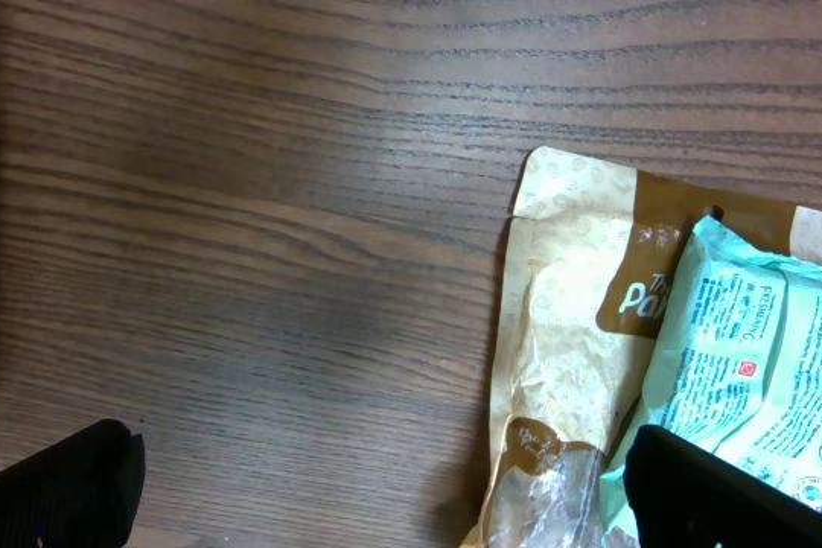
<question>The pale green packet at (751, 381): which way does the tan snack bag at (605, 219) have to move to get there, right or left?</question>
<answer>right</answer>
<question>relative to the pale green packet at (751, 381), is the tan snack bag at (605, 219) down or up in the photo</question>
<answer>up</answer>
